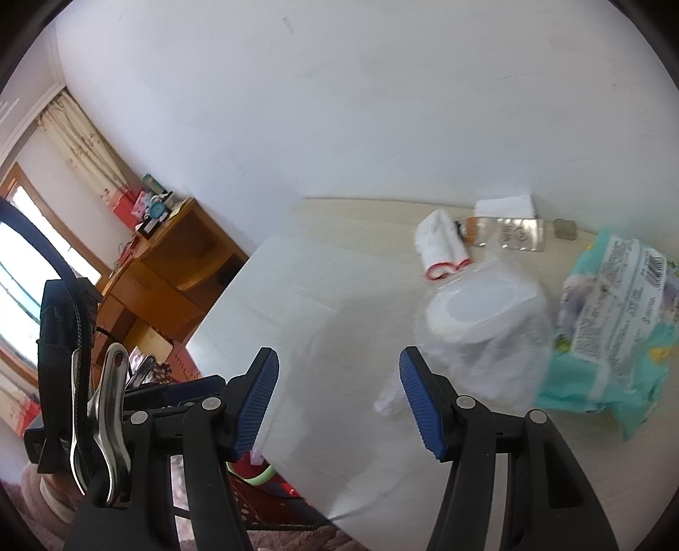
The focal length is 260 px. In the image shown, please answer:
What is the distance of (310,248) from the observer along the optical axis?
41.4 cm

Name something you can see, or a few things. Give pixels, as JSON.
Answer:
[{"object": "teal packet", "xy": [615, 318]}, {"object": "bagged cup", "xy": [484, 310]}]

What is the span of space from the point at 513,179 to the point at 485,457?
0.975 ft

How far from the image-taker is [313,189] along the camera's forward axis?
498 millimetres

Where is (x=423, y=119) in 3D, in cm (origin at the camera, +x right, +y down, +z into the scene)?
(9.6, -19.0, 24.4)

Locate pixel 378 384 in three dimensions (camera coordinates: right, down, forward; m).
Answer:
(0.037, 0.097, 0.234)

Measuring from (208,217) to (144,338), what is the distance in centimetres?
155.0

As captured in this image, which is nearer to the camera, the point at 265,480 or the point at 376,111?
the point at 376,111

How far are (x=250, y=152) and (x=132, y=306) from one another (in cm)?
174.6

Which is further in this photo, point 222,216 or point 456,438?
point 222,216

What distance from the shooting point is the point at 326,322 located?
1.016 ft

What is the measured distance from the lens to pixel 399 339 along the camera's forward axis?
25.3cm

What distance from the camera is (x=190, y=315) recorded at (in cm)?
180.0

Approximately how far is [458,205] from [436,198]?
0.115 feet

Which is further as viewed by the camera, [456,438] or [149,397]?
[149,397]

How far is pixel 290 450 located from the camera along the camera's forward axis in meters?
0.23

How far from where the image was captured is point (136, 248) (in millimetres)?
1378

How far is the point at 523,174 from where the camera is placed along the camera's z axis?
0.22 m
